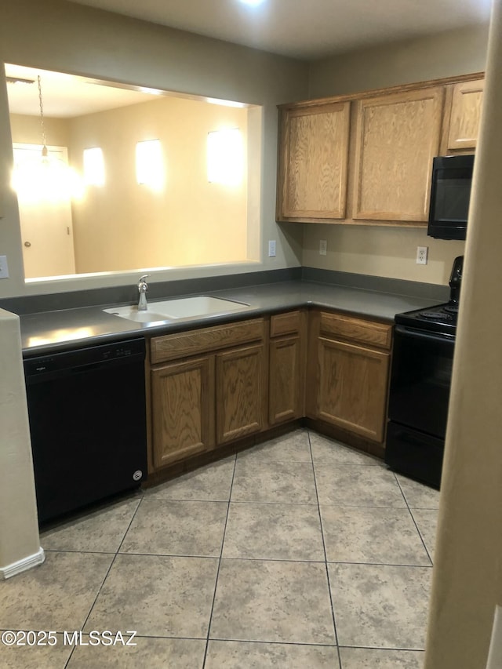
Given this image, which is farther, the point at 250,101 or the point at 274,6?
the point at 250,101

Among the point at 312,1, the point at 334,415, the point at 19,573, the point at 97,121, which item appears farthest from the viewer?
the point at 97,121

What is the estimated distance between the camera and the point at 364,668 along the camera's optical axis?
5.67 ft

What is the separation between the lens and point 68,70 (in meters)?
2.67

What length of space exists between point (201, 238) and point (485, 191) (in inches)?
177

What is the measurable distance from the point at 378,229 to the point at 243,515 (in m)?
2.05

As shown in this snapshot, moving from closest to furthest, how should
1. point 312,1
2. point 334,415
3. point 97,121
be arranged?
point 312,1 < point 334,415 < point 97,121

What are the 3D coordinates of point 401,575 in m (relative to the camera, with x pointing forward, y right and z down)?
(2.18, 0.62, 0.99)

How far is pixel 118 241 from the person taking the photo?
606 cm

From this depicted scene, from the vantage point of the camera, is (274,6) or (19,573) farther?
(274,6)

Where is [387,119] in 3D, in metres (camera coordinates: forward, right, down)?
(3.06, 0.78, -1.24)

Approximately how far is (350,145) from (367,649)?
2.69m

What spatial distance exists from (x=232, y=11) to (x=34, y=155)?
4453 millimetres

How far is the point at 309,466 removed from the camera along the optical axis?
309 centimetres

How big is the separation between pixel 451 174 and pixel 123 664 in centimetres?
260

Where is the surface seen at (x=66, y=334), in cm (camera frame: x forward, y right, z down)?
(241, -84, 0)

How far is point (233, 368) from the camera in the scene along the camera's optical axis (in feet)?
10.1

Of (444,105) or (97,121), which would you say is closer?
(444,105)

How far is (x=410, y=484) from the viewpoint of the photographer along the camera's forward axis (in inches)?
114

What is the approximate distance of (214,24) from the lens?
294cm

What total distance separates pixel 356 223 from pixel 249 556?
2.05 meters

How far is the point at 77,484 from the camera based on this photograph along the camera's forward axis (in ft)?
8.05

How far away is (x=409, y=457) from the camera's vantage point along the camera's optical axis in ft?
9.59
